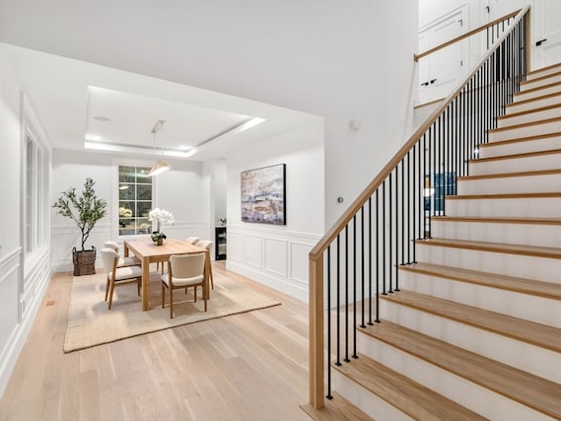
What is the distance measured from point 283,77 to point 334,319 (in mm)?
2822

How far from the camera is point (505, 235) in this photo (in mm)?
2269

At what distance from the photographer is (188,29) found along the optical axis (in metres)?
2.74

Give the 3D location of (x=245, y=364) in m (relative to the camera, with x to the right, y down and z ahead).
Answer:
(-0.30, 1.30, 2.52)

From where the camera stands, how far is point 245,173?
5490 millimetres

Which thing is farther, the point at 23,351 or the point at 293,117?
the point at 293,117

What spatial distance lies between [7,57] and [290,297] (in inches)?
154

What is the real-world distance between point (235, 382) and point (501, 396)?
66.7 inches

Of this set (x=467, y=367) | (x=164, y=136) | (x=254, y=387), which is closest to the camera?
(x=467, y=367)

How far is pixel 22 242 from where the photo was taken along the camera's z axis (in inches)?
113

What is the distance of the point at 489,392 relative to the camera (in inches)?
57.7

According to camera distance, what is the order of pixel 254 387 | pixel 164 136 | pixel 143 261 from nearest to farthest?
pixel 254 387 < pixel 143 261 < pixel 164 136

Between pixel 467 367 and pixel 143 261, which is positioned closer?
pixel 467 367

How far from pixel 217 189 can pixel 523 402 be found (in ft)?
22.7

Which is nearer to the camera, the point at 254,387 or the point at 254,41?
the point at 254,387

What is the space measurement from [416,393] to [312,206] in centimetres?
264

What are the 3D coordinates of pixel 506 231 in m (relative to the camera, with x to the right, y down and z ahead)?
(1.71, 0.16, 2.26)

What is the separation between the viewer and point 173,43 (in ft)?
8.76

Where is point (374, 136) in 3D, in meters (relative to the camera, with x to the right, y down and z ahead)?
(1.34, -1.06, 4.25)

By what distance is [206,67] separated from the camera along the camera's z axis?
2839 mm

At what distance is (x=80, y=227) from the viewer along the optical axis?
5984 millimetres

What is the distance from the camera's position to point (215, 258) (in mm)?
7314

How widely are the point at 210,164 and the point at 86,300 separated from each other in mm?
4218
